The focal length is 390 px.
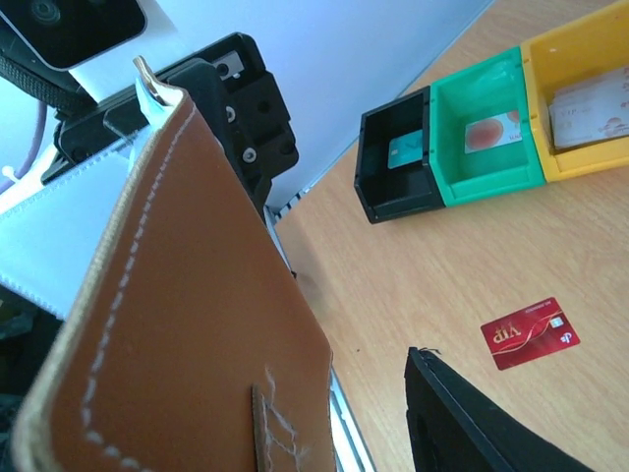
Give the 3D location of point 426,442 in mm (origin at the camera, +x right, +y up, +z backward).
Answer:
(25, -45, -83)

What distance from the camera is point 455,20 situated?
0.743 metres

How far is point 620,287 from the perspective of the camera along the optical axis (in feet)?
1.243

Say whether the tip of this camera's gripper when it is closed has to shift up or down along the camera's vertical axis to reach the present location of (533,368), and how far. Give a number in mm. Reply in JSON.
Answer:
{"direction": "down", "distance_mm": 107}

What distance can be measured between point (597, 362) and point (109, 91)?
0.454 meters

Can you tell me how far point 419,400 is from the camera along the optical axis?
0.086 meters

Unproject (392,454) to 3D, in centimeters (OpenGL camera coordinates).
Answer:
(9.7, -26.4, -45.7)

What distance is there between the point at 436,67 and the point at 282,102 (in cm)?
58.5

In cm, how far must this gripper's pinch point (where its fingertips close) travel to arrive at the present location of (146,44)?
14.9

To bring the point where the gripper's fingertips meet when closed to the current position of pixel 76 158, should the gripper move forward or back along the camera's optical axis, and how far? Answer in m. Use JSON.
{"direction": "forward", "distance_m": 0.068}

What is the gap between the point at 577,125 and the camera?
45.1 cm

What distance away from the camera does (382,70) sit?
0.763 m

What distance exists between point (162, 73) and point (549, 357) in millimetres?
432

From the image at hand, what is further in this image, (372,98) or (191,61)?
(372,98)

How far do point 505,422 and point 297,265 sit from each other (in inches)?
25.71

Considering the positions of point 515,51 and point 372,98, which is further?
point 372,98

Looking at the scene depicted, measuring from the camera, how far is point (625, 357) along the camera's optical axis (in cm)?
35.5

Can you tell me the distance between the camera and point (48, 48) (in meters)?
0.144

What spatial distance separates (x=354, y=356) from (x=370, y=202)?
0.226 meters

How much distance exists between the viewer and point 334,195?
72.4 centimetres

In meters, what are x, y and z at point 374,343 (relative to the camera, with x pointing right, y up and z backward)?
(0.088, -0.153, -0.536)

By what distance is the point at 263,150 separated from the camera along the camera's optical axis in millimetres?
195

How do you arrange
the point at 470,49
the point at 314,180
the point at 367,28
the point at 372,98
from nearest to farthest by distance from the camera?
the point at 470,49 → the point at 367,28 → the point at 372,98 → the point at 314,180

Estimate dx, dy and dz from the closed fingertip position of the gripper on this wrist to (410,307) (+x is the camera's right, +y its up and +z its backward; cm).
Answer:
(13.3, -6.7, -42.8)

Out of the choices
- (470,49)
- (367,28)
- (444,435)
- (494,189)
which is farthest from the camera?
(367,28)

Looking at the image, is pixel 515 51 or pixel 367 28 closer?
pixel 515 51

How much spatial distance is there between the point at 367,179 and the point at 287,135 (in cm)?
40.6
